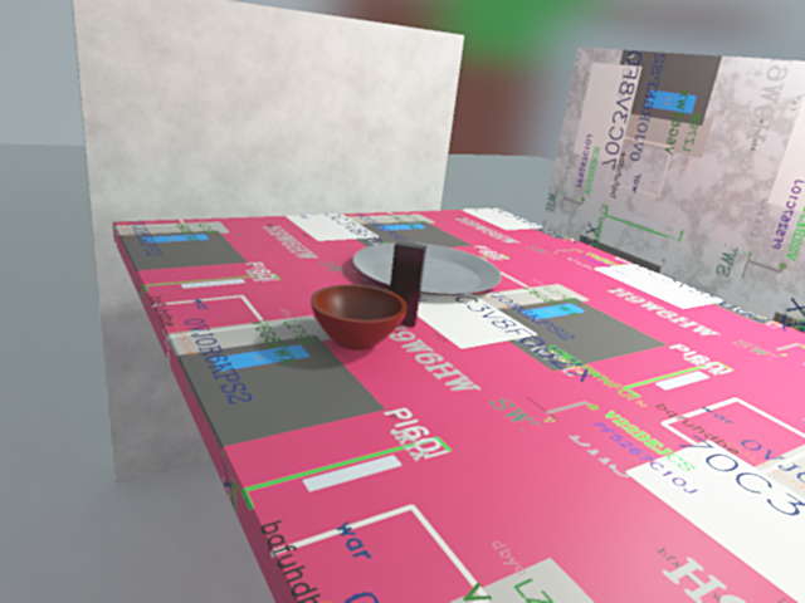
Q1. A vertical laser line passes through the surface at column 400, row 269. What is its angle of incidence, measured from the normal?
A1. 90°

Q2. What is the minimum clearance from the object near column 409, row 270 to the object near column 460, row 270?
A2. 58 millimeters

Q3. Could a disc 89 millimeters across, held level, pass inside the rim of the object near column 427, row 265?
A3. yes

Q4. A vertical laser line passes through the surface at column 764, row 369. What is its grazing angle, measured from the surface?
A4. 90°

